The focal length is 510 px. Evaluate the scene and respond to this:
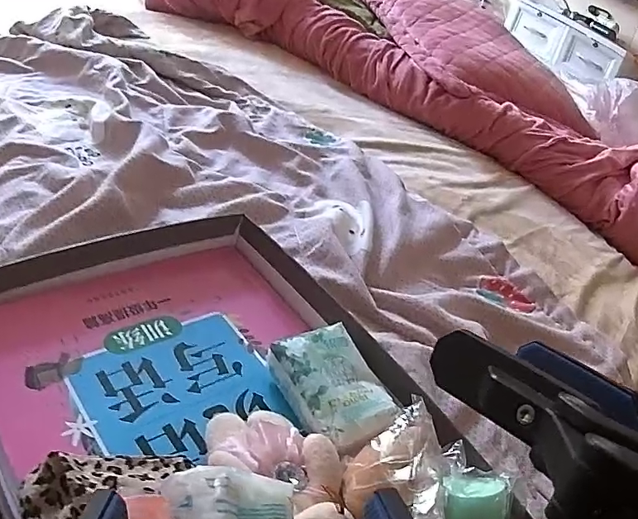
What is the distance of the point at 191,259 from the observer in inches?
14.10

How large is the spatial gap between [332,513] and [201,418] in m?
0.10

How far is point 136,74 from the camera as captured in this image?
2.078ft

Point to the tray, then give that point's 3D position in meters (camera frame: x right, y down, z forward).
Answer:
[88, 252], at (-0.147, -0.009, 0.306)

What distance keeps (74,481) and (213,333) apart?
14.2 cm

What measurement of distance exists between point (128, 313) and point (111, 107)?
0.34 m

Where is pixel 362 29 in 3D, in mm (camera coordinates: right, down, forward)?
(97, -462, 939)

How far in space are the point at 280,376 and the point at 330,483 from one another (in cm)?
7.4

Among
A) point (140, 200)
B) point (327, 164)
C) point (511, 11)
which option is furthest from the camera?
point (511, 11)

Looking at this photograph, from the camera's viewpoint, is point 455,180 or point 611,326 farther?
point 455,180

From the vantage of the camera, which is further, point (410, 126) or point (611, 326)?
point (410, 126)

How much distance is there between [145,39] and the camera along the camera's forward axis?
0.85m

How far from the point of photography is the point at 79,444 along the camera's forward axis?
22.0 cm

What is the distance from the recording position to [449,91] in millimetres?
782

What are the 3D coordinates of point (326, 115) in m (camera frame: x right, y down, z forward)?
(0.014, -0.214, 0.730)

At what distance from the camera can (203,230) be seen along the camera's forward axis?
0.36 meters

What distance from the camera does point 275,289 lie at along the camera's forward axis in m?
0.36

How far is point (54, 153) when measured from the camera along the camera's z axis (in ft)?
1.46
